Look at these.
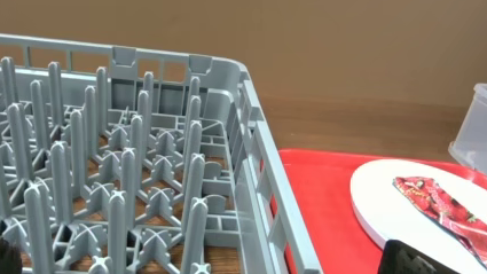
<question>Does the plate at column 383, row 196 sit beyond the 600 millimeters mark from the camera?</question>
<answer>no</answer>
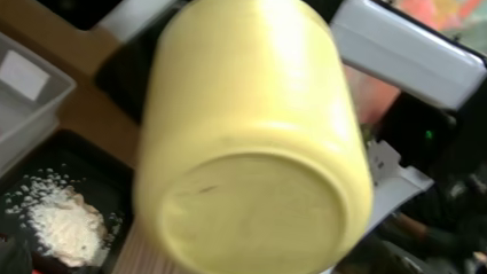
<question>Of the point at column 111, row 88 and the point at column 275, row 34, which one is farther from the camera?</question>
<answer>the point at column 111, row 88</answer>
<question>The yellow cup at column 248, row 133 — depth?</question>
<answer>90 millimeters</answer>
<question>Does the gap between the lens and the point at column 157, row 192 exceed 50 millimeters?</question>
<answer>yes</answer>
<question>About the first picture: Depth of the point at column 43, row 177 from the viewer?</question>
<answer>345 millimeters</answer>
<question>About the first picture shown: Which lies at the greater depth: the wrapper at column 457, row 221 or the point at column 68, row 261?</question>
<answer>the wrapper at column 457, row 221</answer>
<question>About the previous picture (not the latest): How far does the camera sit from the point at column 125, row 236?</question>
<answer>244 millimeters</answer>
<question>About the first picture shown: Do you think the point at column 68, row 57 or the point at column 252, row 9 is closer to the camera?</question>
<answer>the point at column 68, row 57</answer>
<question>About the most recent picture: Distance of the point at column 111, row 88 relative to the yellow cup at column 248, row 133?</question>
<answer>154 millimeters</answer>
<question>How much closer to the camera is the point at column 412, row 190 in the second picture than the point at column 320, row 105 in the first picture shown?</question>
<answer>205 millimeters</answer>
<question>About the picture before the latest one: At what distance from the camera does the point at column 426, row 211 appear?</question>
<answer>415 millimeters</answer>
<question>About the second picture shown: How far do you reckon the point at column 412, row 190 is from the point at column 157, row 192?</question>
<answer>399 millimeters</answer>
